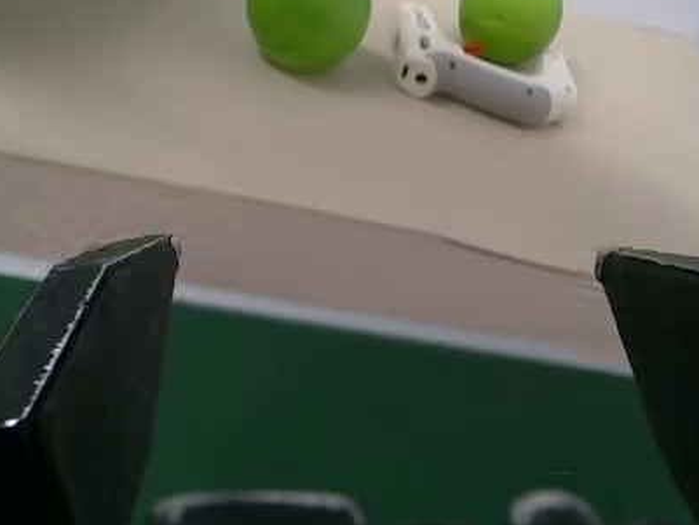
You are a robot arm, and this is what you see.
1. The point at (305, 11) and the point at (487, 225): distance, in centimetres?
15.7 cm
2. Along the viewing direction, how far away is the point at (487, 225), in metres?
0.347 m
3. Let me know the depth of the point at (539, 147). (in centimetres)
41.7 cm
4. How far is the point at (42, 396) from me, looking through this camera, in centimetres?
5.9 cm
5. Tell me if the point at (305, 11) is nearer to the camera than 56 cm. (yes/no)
Yes
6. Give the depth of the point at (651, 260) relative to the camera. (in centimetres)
9.1 cm
